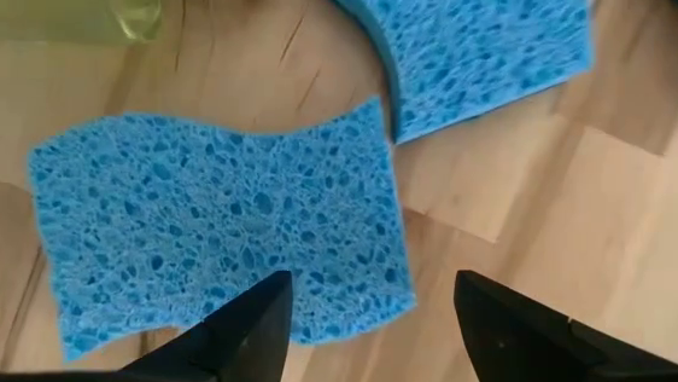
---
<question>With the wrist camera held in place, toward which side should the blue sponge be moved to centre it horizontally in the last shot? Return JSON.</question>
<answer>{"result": "right"}</answer>
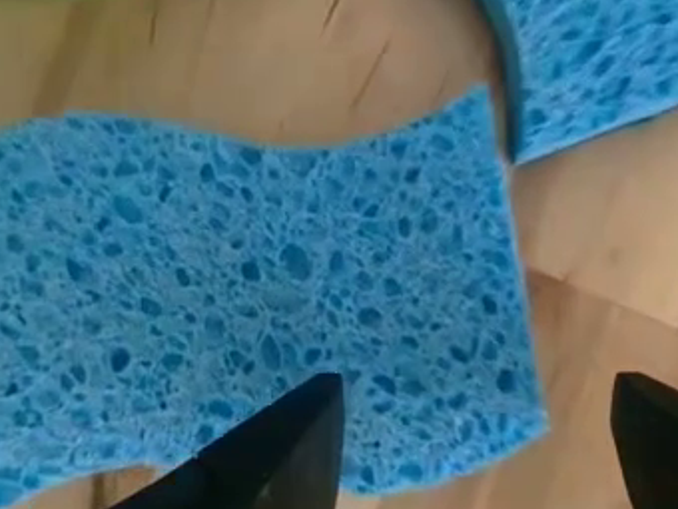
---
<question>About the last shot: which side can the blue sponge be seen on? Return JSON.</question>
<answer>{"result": "left"}</answer>
